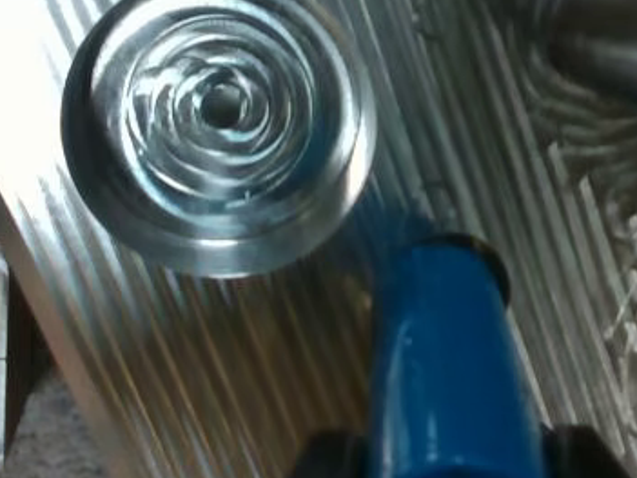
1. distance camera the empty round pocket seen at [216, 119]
Approximately 0.150 metres.
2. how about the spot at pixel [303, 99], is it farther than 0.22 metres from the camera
No.
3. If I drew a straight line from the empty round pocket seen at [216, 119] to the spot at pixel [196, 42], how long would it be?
Approximately 0.011 metres.
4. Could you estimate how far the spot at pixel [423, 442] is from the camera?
Approximately 0.093 metres.
